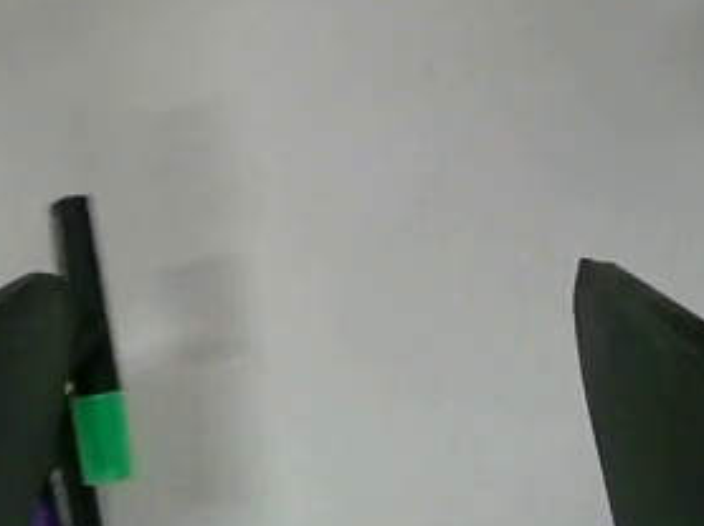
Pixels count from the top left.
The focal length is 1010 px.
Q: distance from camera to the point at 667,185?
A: roughly 33 cm
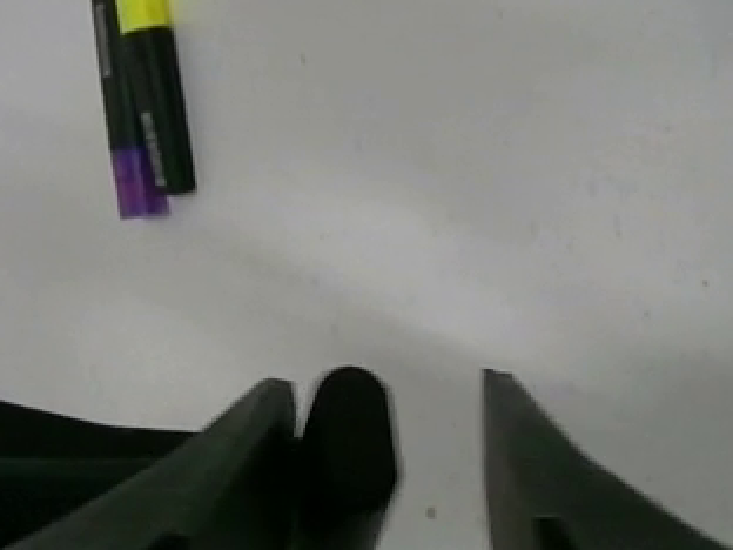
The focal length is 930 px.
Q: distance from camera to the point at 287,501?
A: roughly 13 cm
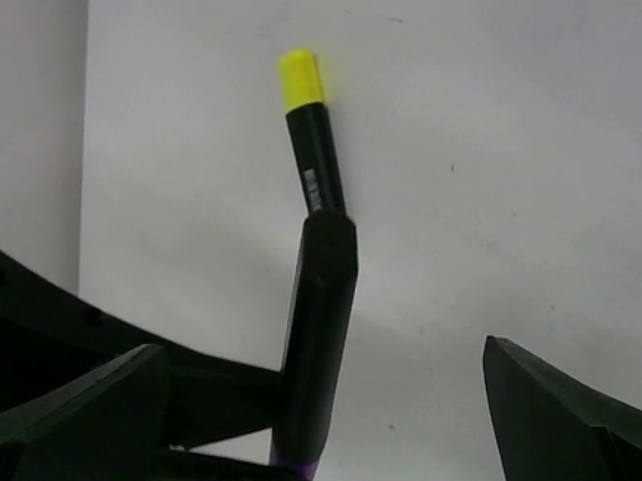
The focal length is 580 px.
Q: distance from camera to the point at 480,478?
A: roughly 27 cm
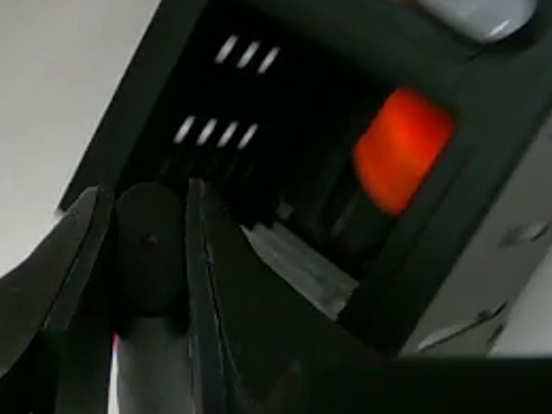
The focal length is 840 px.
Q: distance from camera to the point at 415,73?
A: roughly 19 cm
